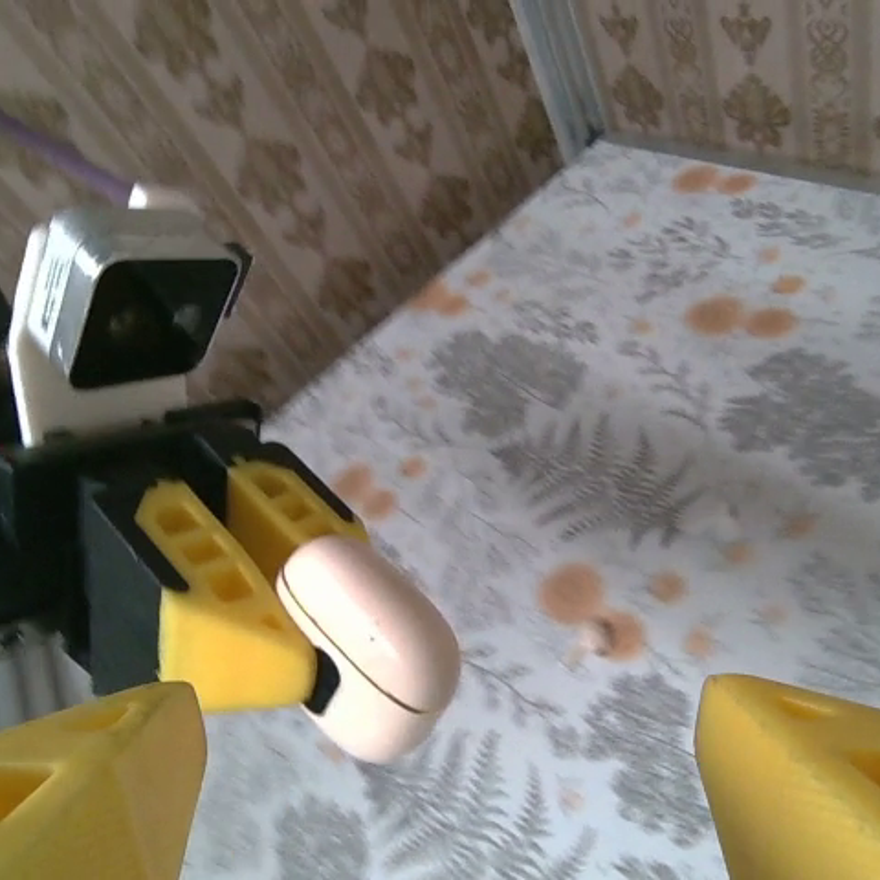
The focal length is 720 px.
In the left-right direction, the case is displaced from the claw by 0.016 meters to the left.
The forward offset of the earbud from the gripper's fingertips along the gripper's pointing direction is 0.253 meters.
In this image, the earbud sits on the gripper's right.
